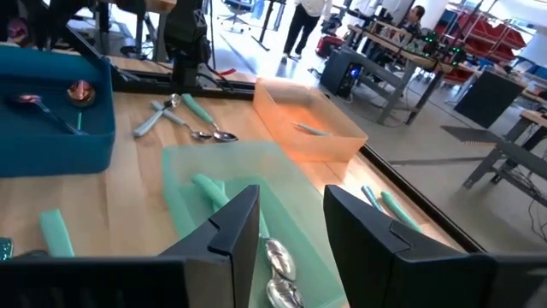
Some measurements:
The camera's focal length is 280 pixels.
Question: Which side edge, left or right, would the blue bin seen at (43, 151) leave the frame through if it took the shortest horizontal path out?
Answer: Left

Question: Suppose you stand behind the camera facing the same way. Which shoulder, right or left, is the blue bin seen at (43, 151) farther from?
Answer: Right

